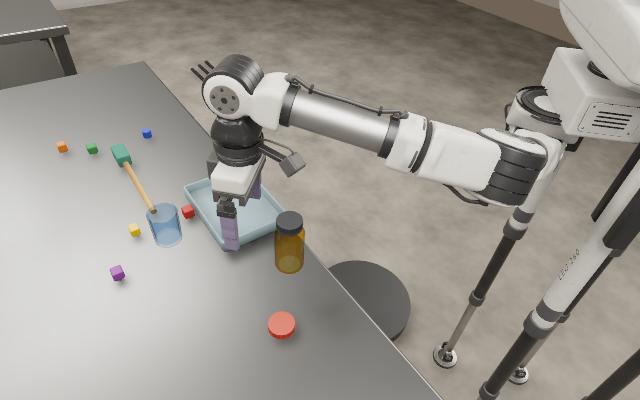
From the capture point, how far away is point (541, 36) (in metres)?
4.62

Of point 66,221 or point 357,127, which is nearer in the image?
point 357,127

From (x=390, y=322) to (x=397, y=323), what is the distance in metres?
0.03

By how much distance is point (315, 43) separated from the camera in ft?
13.57

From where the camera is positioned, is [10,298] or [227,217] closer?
[227,217]

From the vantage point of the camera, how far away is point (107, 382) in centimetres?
74.4

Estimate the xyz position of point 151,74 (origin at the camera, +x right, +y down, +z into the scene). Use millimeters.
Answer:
(-651, -485, 1623)

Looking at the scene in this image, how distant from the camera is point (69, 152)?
123.2 cm

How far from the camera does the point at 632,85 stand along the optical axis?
562mm

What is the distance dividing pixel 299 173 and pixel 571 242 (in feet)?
5.16

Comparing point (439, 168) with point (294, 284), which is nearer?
point (439, 168)

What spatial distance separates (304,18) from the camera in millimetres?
4647

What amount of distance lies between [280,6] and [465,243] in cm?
385.8

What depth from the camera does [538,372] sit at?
1711 millimetres

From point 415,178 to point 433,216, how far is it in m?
0.34

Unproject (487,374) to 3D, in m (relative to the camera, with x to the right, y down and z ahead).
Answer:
(0.675, 0.703, 1.693)

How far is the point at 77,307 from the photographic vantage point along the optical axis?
852 mm

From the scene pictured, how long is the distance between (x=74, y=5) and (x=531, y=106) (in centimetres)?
516.5

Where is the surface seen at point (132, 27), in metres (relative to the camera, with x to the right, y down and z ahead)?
(-1.873, -1.723, 4.197)

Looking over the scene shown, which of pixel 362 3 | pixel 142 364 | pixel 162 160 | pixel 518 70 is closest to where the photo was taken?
pixel 142 364

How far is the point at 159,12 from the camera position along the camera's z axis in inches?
179.13

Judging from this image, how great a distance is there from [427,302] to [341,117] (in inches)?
63.45

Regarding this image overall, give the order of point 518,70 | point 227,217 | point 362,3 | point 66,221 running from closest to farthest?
point 227,217
point 66,221
point 518,70
point 362,3
